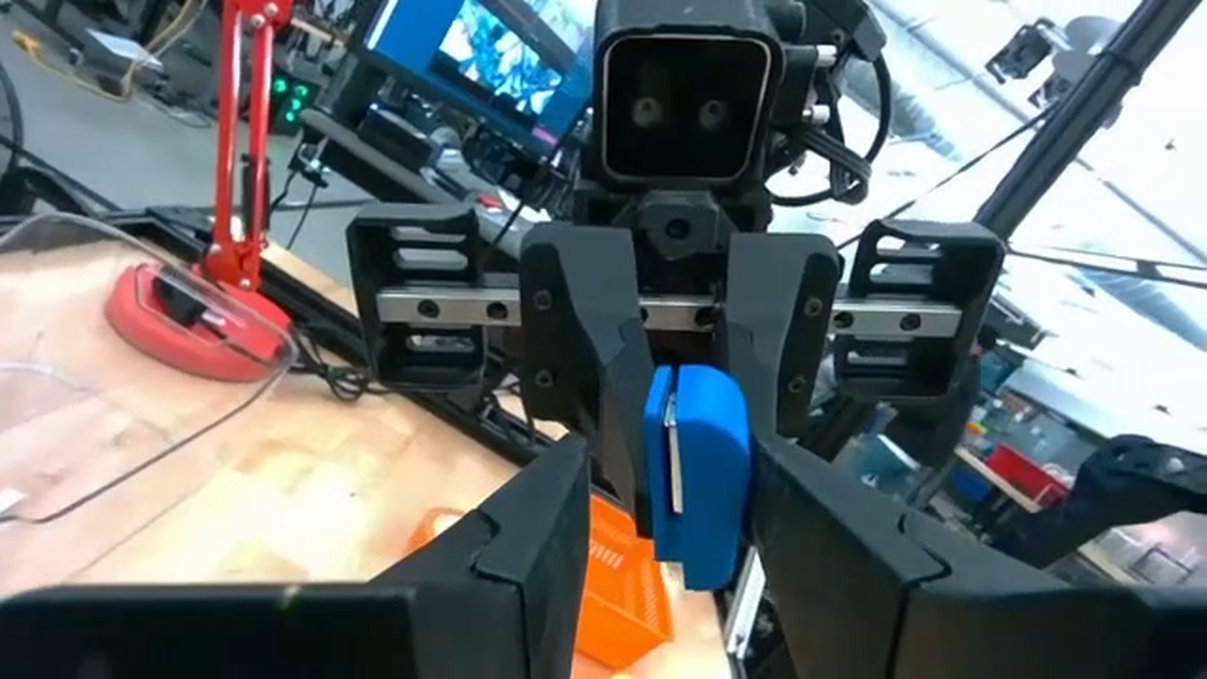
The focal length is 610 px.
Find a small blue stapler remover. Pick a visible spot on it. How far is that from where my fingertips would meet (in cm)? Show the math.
Where the fingertips would meet: pixel (665, 452), depth ≈ 11.0 cm
Small blue stapler remover: pixel (698, 427), depth ≈ 9.9 cm
Ahead = object depth - fingertip depth = 9.9 - 11.0 = -1.1 cm
Right of the fingertips ≈ 0.5 cm
Down from the fingertips ≈ -0.6 cm
Total distance = √(ahead² + right² + down²) = √((-1.1)² + 0.5² + (-0.6)²) = 1.3 cm
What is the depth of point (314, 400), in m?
0.550
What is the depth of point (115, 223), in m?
0.575
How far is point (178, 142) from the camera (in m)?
3.279
